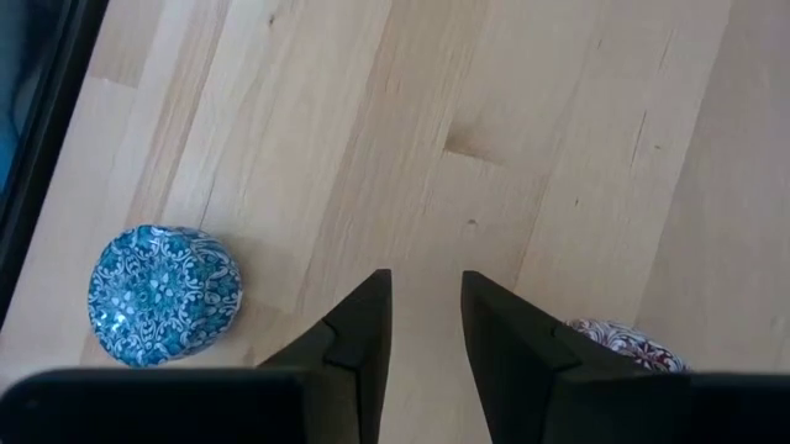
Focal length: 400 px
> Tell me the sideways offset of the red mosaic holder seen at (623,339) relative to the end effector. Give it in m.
It's 0.059 m to the right.
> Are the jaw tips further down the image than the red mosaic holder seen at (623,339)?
No.
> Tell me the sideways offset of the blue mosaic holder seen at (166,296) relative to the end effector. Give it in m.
It's 0.105 m to the left.
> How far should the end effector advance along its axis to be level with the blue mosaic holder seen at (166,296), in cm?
Still 4.7 cm.
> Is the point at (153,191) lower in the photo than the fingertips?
No.
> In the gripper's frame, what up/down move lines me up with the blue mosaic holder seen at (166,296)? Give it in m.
It's 0.031 m down.
